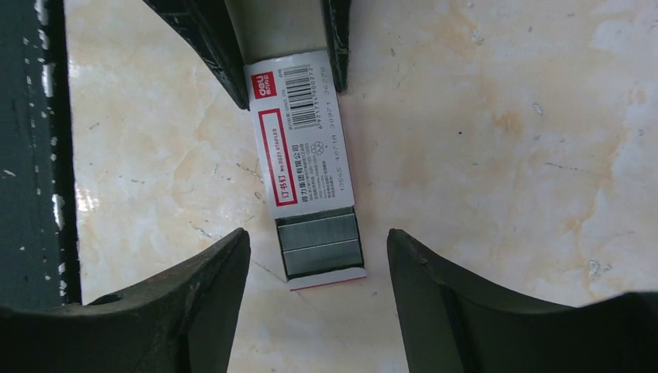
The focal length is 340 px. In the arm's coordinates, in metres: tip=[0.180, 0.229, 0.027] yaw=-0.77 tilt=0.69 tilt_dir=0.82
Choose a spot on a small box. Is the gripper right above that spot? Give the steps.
Small box: pixel (293, 101)
Spot straight below the gripper: (320, 227)
Offset right in the picture ≈ -0.013 m
Offset up in the picture ≈ 0.058 m
Picture right, in the arm's axes = (cos(yaw), sin(yaw)) = (cos(-0.77), sin(-0.77)) = (0.718, -0.696)
Picture up, in the arm's axes = (-sin(yaw), cos(yaw)) = (0.696, 0.718)
Move = offset right × picture right + offset up × picture up = -0.013 × (0.718, -0.696) + 0.058 × (0.696, 0.718) = (0.031, 0.051) m
Target = tip + move = (0.180, 0.229) + (0.031, 0.051) = (0.211, 0.280) m
Length of the move = √(0.031² + 0.051²) = 0.060 m
Lined up (within 0.02 m)? 0.060 ≥ 0.02, so no
